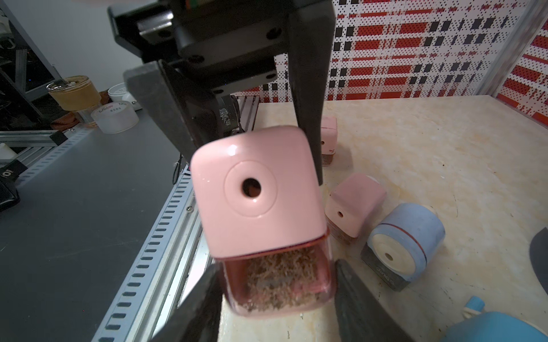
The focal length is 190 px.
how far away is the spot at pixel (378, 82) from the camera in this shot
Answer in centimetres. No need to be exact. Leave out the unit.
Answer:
63
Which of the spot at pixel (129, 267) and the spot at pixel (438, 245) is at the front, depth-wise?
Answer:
spot at pixel (438, 245)
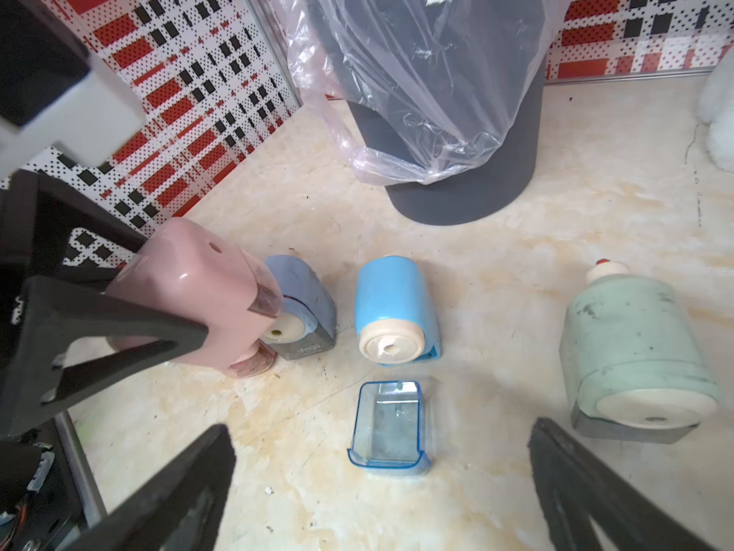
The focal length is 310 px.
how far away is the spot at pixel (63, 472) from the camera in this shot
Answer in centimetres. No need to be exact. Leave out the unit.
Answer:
34
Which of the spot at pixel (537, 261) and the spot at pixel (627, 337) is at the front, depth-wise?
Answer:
spot at pixel (627, 337)
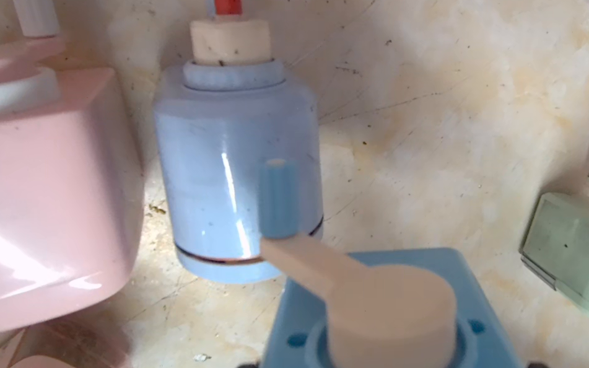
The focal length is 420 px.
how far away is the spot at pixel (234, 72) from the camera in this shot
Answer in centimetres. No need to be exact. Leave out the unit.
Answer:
14
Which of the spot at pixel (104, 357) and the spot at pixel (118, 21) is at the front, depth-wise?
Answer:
spot at pixel (118, 21)
